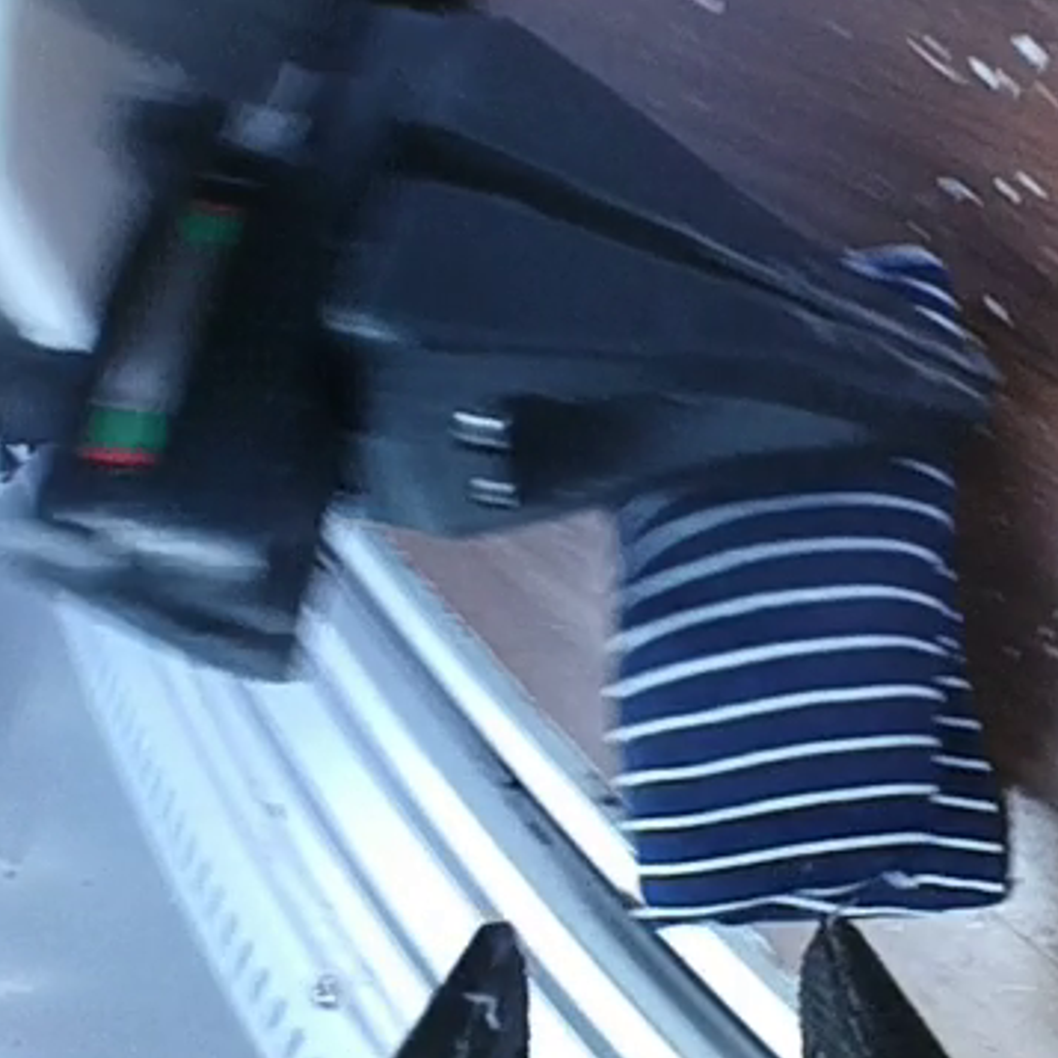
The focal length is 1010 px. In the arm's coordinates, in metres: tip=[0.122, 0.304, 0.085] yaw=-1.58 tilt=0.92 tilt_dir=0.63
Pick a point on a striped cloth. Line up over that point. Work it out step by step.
Striped cloth: at (807, 777)
Going straight down, the gripper lands at: (847, 903)
Error right in the image ≈ -0.004 m
Error up in the image ≈ 0.018 m
Image right, in the arm's axes = (cos(yaw), sin(yaw)) = (cos(-1.58), sin(-1.58)) = (-0.009, -1.000)
Image up, in the arm's axes = (-sin(yaw), cos(yaw)) = (1.000, -0.009)
Move = error right × image right + error up × image up = -0.004 × (-0.009, -1.000) + 0.018 × (1.000, -0.009) = (0.018, 0.004) m
Target = tip + move = (0.122, 0.304) + (0.018, 0.004) = (0.140, 0.308) m
Distance to move = √(0.018² + 0.004²) = 0.018 m
Lined up before the move (within 0.02 m)? 0.018 < 0.02, so yes
